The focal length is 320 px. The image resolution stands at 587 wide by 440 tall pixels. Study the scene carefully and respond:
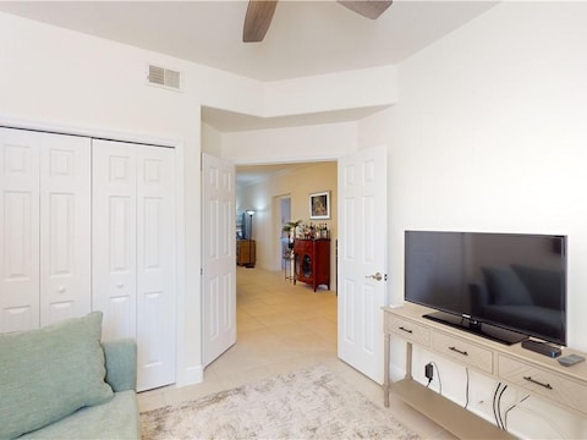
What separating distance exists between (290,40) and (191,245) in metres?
1.75

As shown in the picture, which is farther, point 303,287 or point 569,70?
point 303,287

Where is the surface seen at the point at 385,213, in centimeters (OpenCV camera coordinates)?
(74, -5, 259)

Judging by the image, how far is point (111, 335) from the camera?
236 cm

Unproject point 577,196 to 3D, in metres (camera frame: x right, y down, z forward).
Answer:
(1.43, -0.12, 1.64)

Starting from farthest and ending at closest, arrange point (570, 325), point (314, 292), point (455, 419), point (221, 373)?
1. point (314, 292)
2. point (221, 373)
3. point (455, 419)
4. point (570, 325)

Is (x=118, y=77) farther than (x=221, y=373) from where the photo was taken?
No

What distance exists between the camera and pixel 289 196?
7.58 metres

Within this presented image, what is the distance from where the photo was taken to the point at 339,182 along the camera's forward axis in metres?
3.09

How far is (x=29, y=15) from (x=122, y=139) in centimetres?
90

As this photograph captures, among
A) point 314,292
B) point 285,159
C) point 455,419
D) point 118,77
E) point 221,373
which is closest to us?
point 455,419

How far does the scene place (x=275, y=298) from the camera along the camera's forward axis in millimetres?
5408

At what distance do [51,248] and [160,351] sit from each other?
1.11 m

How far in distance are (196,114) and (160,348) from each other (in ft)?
6.38

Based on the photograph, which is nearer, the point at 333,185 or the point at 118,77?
the point at 118,77

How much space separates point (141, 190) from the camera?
245 centimetres

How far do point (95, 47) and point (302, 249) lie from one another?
15.5 ft

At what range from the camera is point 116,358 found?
168 cm

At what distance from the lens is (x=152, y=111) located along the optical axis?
8.10 feet

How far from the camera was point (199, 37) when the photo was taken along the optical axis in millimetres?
2281

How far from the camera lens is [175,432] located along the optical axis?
1985mm

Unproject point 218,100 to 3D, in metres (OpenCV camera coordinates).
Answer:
(-0.66, -1.04, 2.76)

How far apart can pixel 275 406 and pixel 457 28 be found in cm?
292
